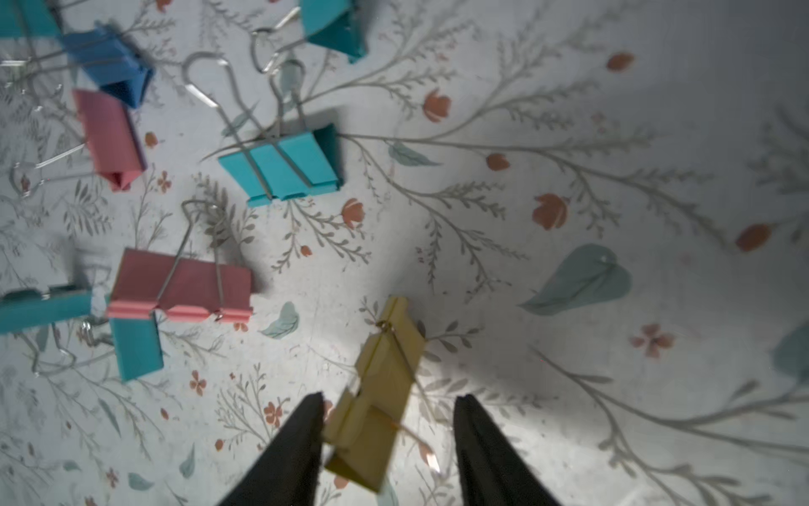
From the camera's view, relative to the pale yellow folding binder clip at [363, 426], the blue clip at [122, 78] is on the left.
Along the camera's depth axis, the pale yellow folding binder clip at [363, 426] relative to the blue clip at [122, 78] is closer.
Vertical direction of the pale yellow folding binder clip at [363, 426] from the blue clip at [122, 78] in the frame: down
